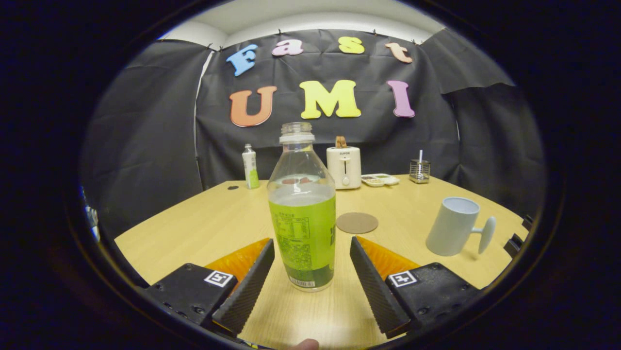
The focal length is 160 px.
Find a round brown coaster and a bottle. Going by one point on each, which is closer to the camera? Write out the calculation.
Round brown coaster: pixel (354, 222), depth ≈ 31.8 cm
Bottle: pixel (301, 185), depth ≈ 12.0 cm
Compare the depths: 12.0 < 31.8
Closer: bottle
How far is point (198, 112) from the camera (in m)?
0.68
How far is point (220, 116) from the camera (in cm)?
73.7
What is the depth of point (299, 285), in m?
0.14
